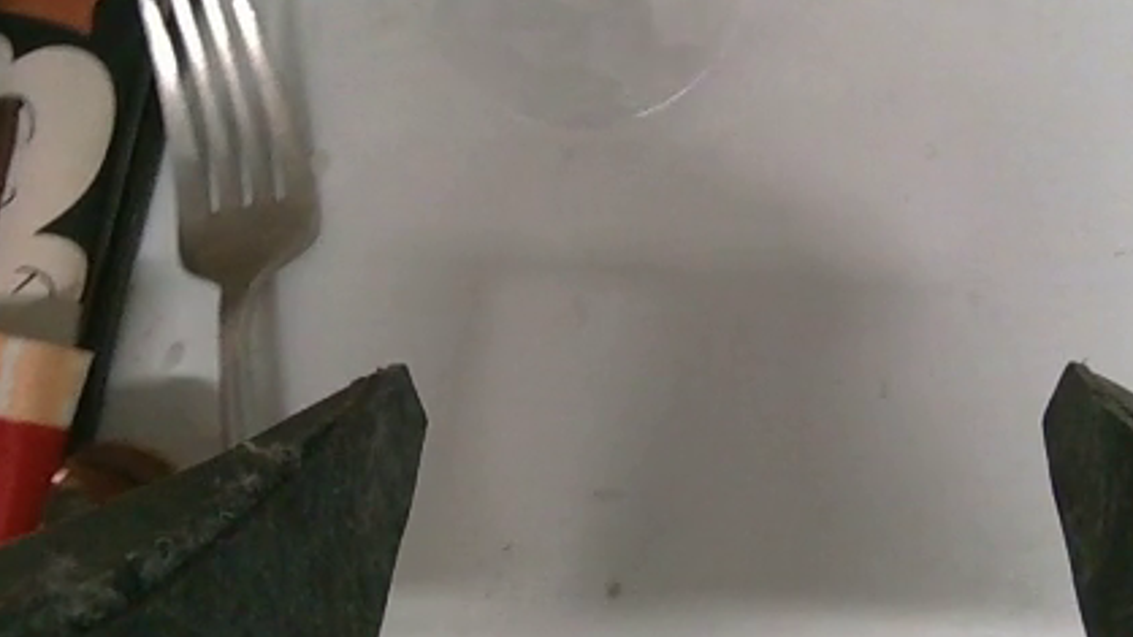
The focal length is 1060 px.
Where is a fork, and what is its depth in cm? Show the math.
Pixel: (239, 161)
Opposite edges: (178, 215), (315, 194)
Apparent size = √((315 - 178)² + (215 - 194)²) = 139 px
Actual size ≈ 2.5 cm
Depth = focal length · actual size / apparent size = 1060 · 2.5 / 139 = 19.1 cm
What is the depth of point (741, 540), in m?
0.18
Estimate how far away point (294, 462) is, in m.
0.10
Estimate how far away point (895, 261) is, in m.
0.19
